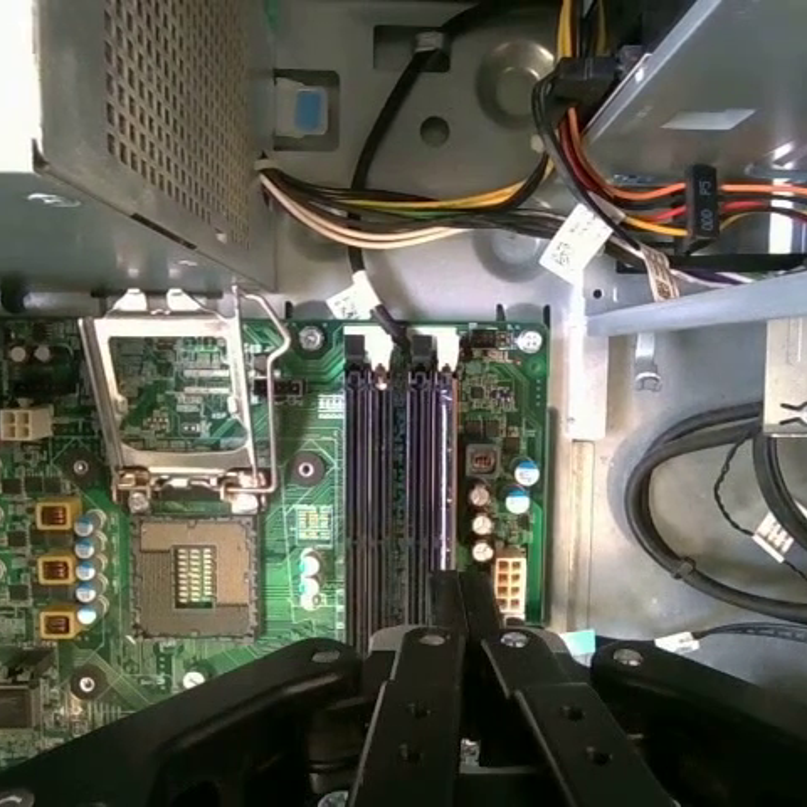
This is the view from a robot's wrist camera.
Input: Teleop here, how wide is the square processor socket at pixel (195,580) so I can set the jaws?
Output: 4.0 cm
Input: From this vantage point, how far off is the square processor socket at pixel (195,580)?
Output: 22.5 cm
